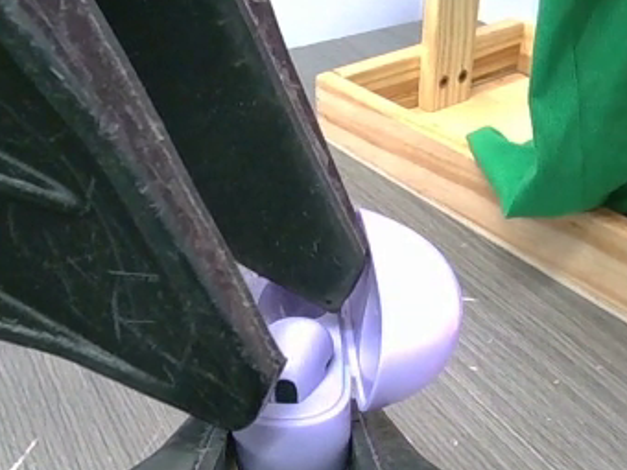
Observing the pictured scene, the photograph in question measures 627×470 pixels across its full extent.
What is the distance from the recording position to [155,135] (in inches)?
3.45

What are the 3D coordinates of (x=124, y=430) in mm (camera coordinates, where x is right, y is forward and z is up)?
(-93, 347, -96)

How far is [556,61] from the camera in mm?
361

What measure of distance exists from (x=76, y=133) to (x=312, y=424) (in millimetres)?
55

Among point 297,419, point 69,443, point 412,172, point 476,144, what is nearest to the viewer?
point 297,419

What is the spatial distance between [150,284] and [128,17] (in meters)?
0.048

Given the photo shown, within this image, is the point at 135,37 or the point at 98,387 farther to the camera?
the point at 98,387

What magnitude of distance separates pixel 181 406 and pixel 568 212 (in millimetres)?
340

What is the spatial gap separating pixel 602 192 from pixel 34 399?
31.8 centimetres

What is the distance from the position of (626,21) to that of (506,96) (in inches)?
12.25

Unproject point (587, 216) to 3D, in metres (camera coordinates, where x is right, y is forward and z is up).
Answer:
(0.152, 0.407, 0.009)

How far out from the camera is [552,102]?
368mm

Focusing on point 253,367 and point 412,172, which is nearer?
point 253,367

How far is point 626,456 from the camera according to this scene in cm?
32.8

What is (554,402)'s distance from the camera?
0.357 m

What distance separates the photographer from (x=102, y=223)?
0.090m

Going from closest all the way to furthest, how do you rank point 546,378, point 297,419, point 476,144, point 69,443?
point 297,419, point 69,443, point 546,378, point 476,144

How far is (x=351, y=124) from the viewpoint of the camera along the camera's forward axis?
0.566 m

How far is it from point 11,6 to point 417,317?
0.069 meters

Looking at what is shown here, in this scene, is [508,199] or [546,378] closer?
[546,378]

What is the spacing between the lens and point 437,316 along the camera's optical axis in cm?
11.4

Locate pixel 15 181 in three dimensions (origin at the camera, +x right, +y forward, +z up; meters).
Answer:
(-0.036, 0.089, 0.006)

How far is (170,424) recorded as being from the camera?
0.350 meters
